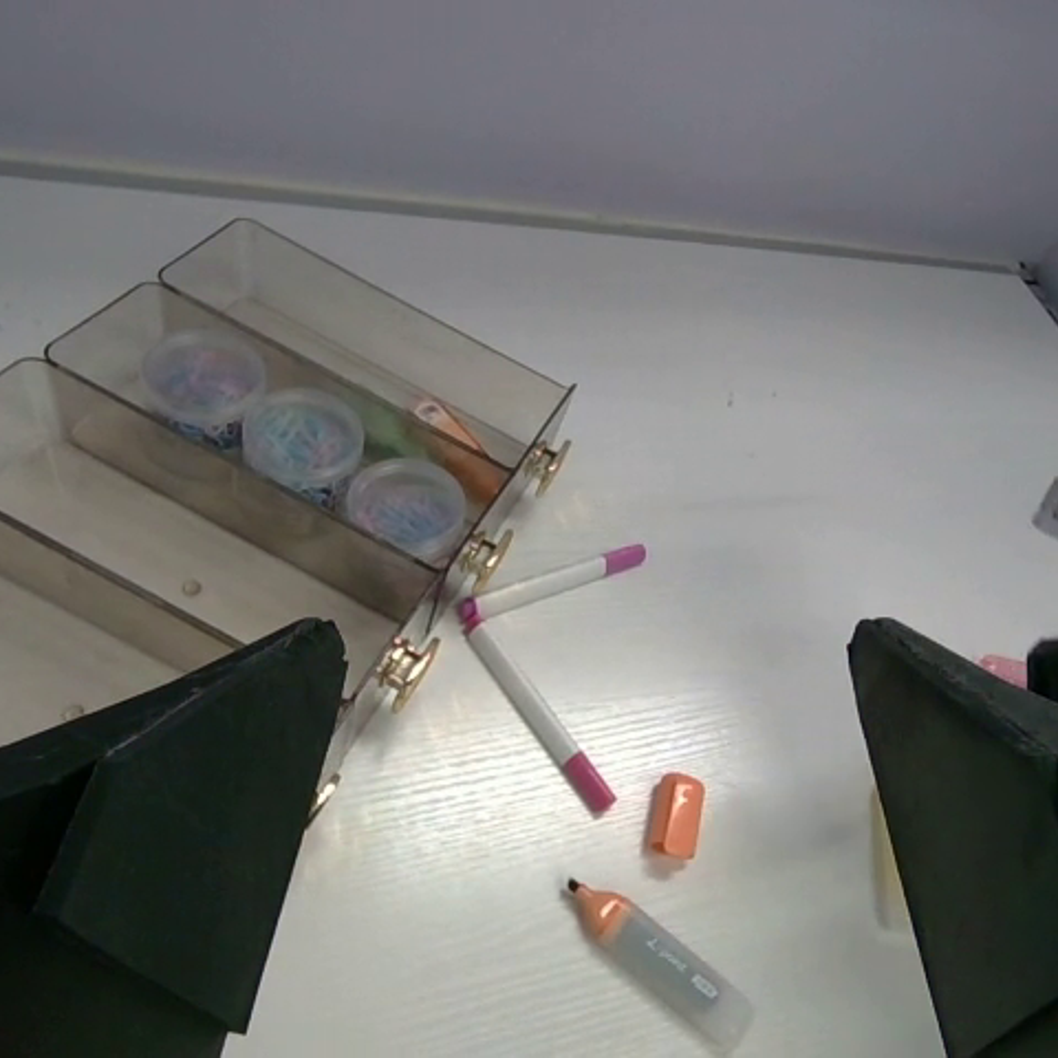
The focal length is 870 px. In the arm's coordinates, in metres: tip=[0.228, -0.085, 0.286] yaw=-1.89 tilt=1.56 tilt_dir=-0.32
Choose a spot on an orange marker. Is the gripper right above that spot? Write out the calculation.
Orange marker: pixel (633, 937)
Where the gripper would land: (403, 977)
Gap right in the image ≈ 0.100 m
Gap up in the image ≈ 0.020 m
Image right, in the arm's axes = (cos(yaw), sin(yaw)) = (cos(-1.89), sin(-1.89)) = (-0.314, -0.949)
Image up, in the arm's axes = (-sin(yaw), cos(yaw)) = (0.949, -0.314)
Move = gap right × image right + gap up × image up = 0.100 × (-0.314, -0.949) + 0.020 × (0.949, -0.314) = (-0.012, -0.101) m
Target = tip + move = (0.228, -0.085) + (-0.012, -0.101) = (0.216, -0.186) m
Length of the move = √((-0.012)² + (-0.101)²) = 0.102 m
Lined up (within 0.02 m)? 0.102 ≥ 0.02, so no
